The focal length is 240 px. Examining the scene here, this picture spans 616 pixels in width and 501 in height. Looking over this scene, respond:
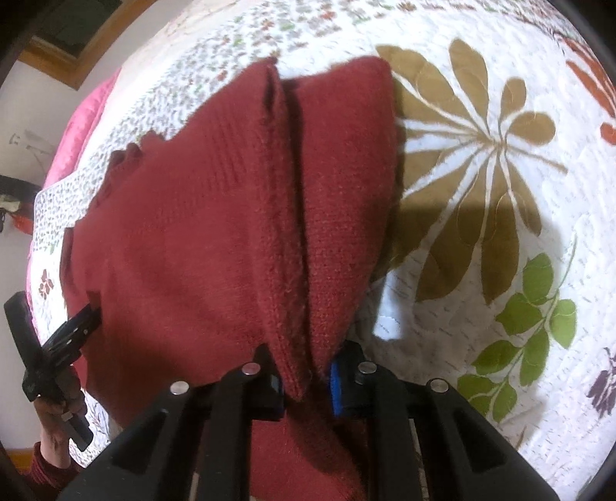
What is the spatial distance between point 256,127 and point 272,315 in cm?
8.2

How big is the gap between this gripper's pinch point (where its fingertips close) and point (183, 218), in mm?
112

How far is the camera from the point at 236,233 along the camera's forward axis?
12.2 centimetres

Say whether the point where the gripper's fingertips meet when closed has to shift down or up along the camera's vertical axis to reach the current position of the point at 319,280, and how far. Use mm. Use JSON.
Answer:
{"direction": "up", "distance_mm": 28}

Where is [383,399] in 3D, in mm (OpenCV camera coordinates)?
(24, 45, 63)

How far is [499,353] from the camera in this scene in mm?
81

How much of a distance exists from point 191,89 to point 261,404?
27.1cm

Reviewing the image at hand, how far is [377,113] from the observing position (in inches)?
3.25

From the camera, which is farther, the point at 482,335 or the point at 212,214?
the point at 212,214

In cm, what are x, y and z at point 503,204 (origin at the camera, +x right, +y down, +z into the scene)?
(8.4, -2.4, 7.5)

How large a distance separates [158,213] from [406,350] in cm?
19.6

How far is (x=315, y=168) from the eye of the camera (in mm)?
90

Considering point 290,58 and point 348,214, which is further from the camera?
point 290,58

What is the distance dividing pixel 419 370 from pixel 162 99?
0.385 meters

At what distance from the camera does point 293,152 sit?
9.5cm

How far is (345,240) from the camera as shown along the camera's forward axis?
86mm

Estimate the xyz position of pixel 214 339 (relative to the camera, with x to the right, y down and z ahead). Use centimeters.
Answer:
(-5.9, 5.0, 13.2)

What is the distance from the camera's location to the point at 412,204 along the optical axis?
0.096 metres

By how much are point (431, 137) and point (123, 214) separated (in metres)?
0.259

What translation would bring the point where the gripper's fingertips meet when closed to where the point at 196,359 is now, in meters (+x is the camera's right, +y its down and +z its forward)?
(-0.077, 0.031, 0.005)

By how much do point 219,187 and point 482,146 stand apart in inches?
5.59

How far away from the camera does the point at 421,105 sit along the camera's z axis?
8.4 cm

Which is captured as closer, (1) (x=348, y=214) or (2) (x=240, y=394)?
(2) (x=240, y=394)

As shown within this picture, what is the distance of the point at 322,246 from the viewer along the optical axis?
0.286 ft

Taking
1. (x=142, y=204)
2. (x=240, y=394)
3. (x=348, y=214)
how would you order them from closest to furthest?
1. (x=240, y=394)
2. (x=348, y=214)
3. (x=142, y=204)

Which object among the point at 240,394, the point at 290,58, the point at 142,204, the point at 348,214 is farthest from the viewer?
the point at 142,204

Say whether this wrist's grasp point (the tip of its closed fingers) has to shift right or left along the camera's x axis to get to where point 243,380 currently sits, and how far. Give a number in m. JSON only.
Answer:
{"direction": "left", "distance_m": 0.024}
